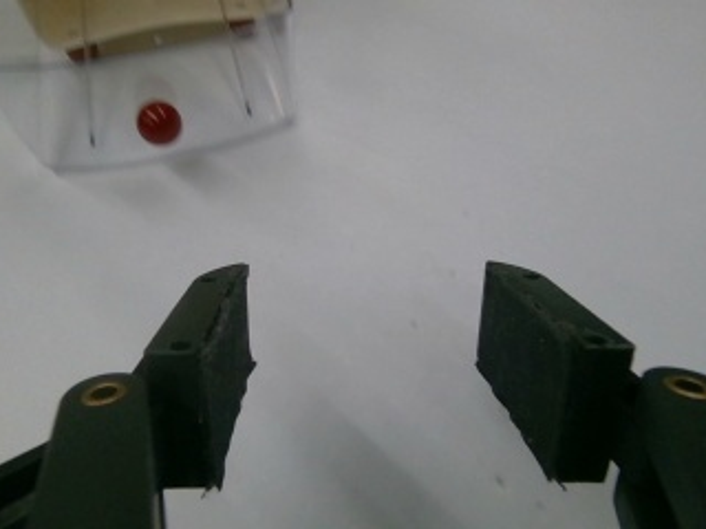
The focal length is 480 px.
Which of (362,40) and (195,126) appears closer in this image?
(195,126)

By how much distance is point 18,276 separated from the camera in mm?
188

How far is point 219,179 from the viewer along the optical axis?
218mm

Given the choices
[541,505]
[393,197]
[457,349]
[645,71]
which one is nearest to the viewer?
[541,505]

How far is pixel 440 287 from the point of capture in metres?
0.187

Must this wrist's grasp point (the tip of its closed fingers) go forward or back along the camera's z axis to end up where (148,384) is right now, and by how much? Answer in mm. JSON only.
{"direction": "back", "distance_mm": 44}

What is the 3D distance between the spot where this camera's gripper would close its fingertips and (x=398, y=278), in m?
0.079

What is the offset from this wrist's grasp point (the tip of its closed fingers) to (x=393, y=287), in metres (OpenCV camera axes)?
(0.013, 0.003, 0.074)

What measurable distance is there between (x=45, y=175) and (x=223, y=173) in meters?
0.087

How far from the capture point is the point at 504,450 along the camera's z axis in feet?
0.500

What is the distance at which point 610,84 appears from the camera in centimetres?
26.3

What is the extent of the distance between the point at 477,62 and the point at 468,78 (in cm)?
1.6

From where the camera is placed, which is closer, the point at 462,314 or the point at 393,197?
the point at 462,314

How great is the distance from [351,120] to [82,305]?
0.492 feet

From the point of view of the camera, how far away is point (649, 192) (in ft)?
0.709

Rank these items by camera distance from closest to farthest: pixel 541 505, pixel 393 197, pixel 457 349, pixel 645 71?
pixel 541 505, pixel 457 349, pixel 393 197, pixel 645 71

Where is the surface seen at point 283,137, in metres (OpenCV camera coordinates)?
(-0.035, -0.063, 0.238)

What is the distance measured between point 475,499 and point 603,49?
0.859 feet

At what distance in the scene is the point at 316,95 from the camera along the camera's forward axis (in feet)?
0.846

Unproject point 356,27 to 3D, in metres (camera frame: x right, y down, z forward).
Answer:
(0.002, -0.145, 0.293)

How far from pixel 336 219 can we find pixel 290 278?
35 millimetres

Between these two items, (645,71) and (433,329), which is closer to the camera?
(433,329)

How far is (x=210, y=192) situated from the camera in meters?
0.213

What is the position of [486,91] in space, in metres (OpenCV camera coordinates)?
(0.071, -0.092, 0.259)

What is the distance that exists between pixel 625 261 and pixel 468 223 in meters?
0.062

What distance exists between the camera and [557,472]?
0.253 ft

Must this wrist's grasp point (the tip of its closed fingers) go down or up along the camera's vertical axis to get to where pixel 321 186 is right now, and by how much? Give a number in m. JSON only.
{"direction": "up", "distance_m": 0.042}
